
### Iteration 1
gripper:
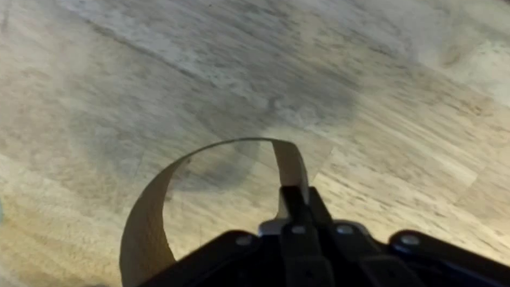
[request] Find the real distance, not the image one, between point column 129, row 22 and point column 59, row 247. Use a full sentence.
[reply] distance from point column 129, row 22 to point column 59, row 247 is roughly 7.6 inches

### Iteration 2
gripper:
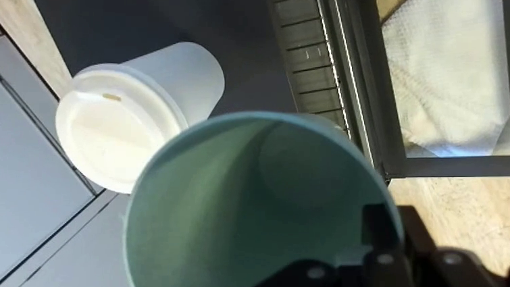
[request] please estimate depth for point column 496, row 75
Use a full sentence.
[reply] From where the picture was taken, point column 496, row 75 is about 20.3 inches away.
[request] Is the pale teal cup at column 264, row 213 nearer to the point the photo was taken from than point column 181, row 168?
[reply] No
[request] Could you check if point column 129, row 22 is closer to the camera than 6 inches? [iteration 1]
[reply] No

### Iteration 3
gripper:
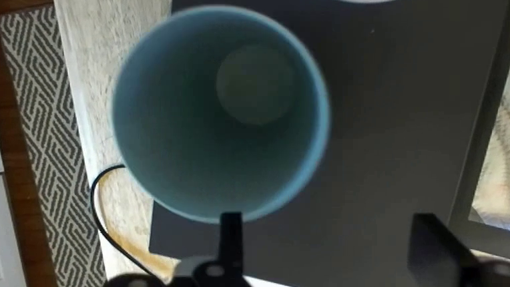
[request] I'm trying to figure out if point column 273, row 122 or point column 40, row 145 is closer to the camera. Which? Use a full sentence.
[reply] Of point column 40, row 145 and point column 273, row 122, the one nearer the lens is point column 273, row 122.
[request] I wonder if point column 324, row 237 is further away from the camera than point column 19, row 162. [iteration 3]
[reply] No
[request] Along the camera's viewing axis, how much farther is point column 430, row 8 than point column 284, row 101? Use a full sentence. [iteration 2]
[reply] Compared with point column 284, row 101, point column 430, row 8 is farther from the lens by 4.2 inches.
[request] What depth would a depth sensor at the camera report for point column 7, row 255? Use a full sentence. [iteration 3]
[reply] The z-distance from the camera to point column 7, row 255 is 63.7 inches.
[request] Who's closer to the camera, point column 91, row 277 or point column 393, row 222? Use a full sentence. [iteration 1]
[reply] Comparing point column 91, row 277 with point column 393, row 222, the nearer to the camera is point column 393, row 222.
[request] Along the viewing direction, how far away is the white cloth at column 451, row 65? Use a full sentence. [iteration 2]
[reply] The white cloth at column 451, row 65 has a depth from the camera of 20.8 inches.
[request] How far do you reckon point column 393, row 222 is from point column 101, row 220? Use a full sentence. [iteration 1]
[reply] The real-world distance between point column 393, row 222 and point column 101, row 220 is approximately 8.3 inches.
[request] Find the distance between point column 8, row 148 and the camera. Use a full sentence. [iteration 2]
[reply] Measured from the camera, point column 8, row 148 is 64.8 inches away.
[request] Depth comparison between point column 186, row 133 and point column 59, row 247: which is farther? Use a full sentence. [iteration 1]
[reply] For point column 186, row 133 versus point column 59, row 247, the deeper object is point column 59, row 247.
